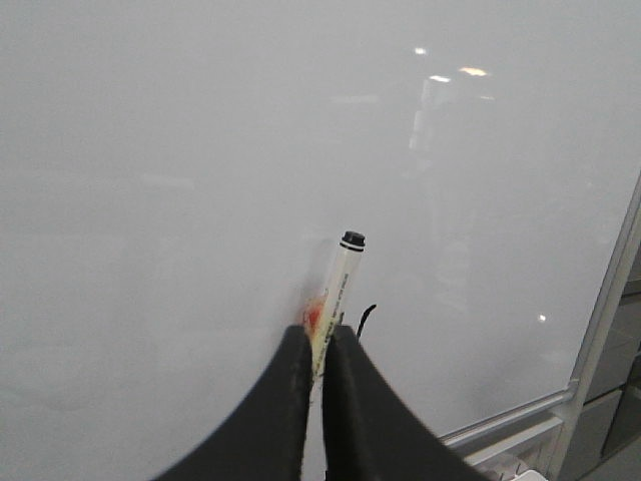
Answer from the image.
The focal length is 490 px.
1. Judging by depth only, is the spot at pixel x=455, y=40 nearer to the viewer than the spot at pixel x=101, y=232? (yes/no)
No.
2. The spot at pixel x=197, y=185 — depth? (in cm)
25.4 cm.
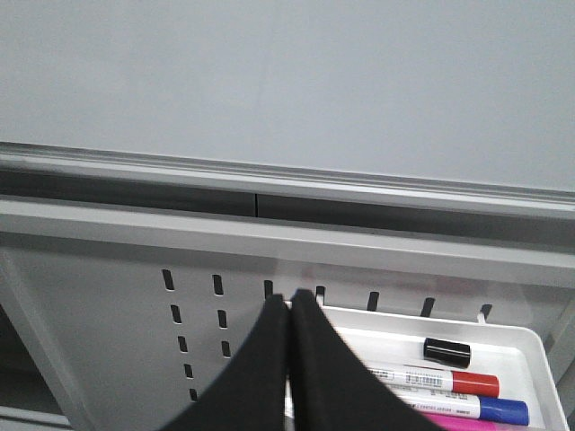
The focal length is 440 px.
3. Judging by depth only, is the spot at pixel x=410, y=30 nearer to the viewer than the spot at pixel x=549, y=187? (yes/no)
Yes.
4. The spot at pixel x=473, y=374 — depth? (in cm)
32.2 cm.
